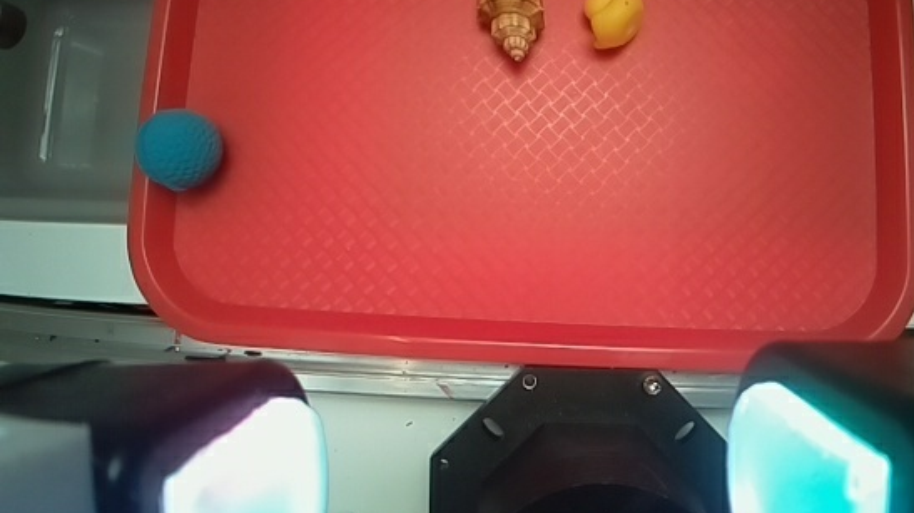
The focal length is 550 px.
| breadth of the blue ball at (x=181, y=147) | 1.8 inches |
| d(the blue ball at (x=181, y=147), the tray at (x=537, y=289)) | 8.3 inches |
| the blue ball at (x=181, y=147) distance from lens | 11.6 inches |
